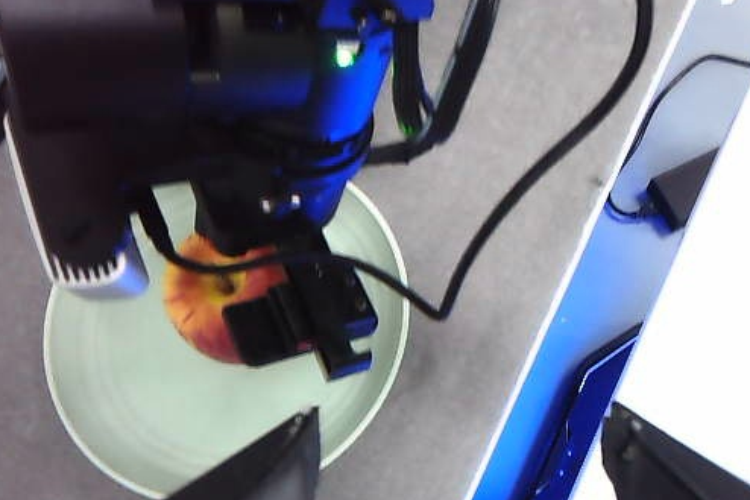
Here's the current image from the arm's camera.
### Would tapping the green plate near (157, 412) from the right move it closer to the middle of the image?
no

### Which way should the gripper move sideways to bump into the apple near (195, 298), right or left, from the camera's view?
left

### Gust hitting the green plate near (157, 412) on its outward-facing side: would it move left or right in the photo?
right

